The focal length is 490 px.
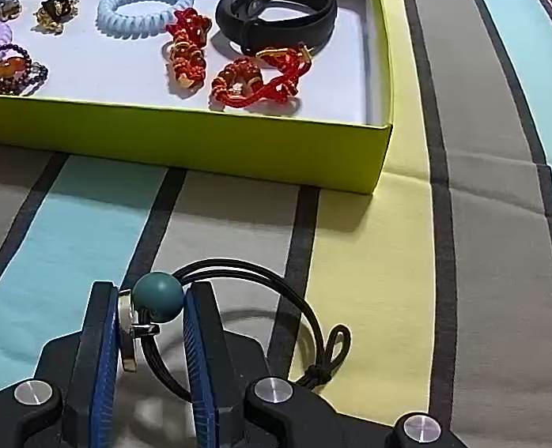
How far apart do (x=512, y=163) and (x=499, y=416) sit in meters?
0.106

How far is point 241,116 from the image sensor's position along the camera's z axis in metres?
0.157

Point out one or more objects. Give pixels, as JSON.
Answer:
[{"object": "green-bead band", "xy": [160, 297]}]

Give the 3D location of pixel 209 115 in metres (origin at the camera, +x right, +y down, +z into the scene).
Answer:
(-0.021, -0.036, 0.158)

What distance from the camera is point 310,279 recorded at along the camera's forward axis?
160 mm

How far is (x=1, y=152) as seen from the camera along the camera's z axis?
18.8 centimetres

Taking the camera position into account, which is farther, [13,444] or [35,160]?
[35,160]

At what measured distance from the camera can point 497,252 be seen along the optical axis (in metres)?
0.167

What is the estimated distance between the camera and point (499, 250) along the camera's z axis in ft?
0.548

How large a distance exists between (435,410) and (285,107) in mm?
135

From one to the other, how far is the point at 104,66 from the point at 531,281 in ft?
0.695

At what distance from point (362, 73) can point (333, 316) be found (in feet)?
0.408

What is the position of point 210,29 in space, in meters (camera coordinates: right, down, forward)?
(-0.029, -0.093, 0.220)

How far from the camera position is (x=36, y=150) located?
191 millimetres

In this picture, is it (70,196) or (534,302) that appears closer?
(534,302)

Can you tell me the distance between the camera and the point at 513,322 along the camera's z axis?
5.94 inches

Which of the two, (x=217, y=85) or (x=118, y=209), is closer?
(x=118, y=209)

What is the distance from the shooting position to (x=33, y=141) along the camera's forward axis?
0.184 m
